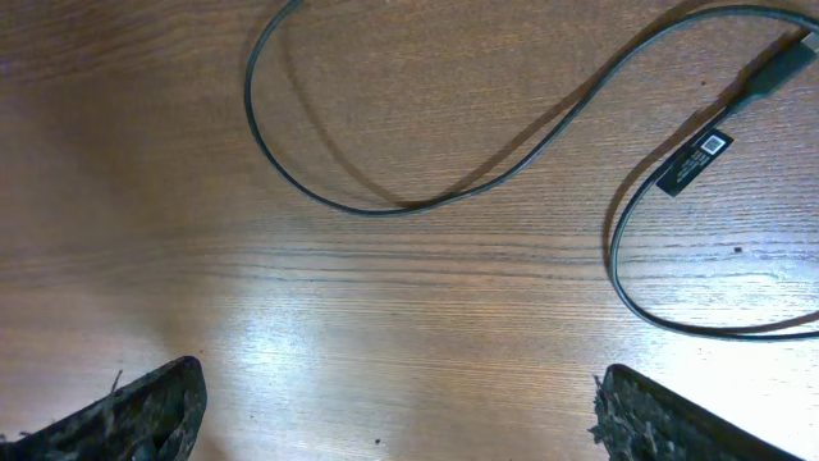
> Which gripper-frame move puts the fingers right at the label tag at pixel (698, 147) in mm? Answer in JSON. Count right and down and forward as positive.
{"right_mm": 143, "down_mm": -24, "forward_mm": 131}
